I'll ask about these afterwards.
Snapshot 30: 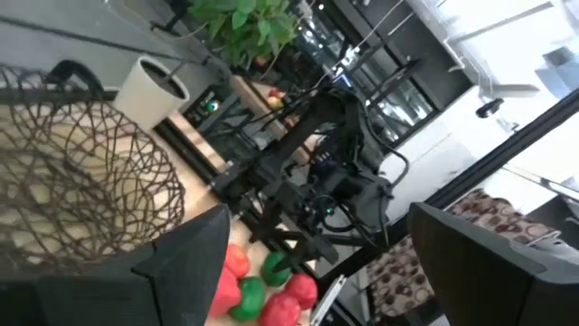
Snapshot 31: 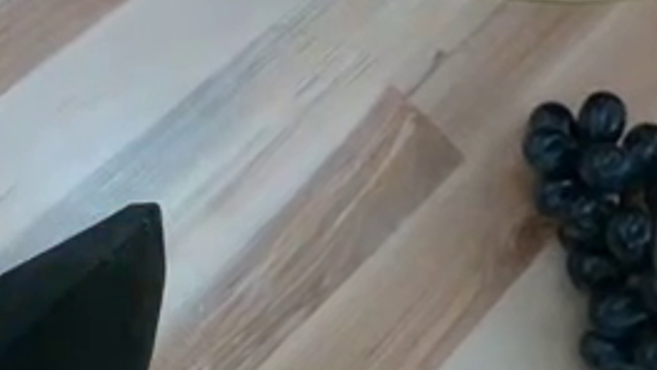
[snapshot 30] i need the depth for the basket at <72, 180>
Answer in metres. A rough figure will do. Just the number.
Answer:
0.5
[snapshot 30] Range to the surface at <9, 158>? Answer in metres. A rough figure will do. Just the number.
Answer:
0.4
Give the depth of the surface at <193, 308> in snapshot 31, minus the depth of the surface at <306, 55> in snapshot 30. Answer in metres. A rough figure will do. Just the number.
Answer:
-5.0
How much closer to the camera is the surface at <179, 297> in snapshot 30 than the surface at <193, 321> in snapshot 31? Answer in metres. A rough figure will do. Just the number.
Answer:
0.2
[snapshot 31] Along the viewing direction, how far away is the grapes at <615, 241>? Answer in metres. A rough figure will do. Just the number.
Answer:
0.3
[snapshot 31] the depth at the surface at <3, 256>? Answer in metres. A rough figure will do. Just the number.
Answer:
0.3
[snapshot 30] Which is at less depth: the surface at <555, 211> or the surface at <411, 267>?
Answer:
surface at <411, 267>
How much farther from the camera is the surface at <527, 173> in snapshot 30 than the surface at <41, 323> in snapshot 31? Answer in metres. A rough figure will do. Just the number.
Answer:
3.9
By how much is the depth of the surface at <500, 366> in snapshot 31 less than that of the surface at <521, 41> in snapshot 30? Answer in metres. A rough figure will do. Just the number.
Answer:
3.9
